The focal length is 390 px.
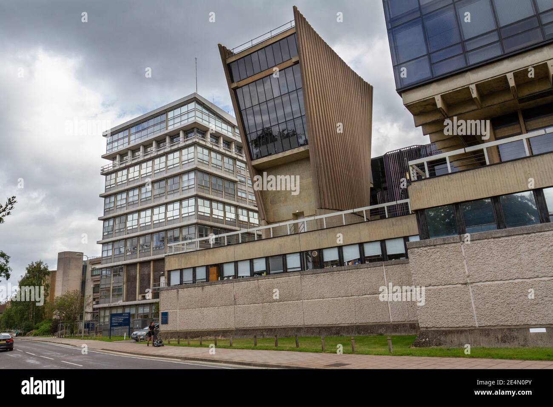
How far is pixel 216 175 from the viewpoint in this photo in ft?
204

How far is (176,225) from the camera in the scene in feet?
188

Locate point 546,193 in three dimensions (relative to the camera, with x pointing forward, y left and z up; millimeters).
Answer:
(15062, -10512, 372)

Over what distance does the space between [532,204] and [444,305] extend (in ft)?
17.3

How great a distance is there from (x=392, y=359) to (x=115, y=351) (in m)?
20.5

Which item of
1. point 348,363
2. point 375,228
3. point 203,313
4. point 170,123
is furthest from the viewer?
point 170,123

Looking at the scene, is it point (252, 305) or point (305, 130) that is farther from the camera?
point (305, 130)

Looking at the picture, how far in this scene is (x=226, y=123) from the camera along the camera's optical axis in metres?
68.0

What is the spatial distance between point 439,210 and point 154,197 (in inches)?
2051

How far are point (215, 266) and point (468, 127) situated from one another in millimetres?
20877

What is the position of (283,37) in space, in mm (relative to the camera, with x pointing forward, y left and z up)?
(35781, -648, 15306)

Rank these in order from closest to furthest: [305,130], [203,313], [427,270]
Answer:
[427,270], [203,313], [305,130]

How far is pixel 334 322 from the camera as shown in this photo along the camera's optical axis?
23750 mm

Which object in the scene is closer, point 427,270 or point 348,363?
point 348,363

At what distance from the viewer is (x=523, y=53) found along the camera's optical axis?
1791 cm

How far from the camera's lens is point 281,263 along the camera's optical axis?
2817cm

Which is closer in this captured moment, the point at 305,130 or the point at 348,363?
the point at 348,363

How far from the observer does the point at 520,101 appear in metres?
20.2

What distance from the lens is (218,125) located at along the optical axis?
2594 inches

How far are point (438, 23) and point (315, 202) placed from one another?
1748cm

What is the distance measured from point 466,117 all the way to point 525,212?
326 inches

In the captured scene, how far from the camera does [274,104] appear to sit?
1464 inches

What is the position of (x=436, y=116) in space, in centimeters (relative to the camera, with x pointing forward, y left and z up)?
(2170, -897, 487)
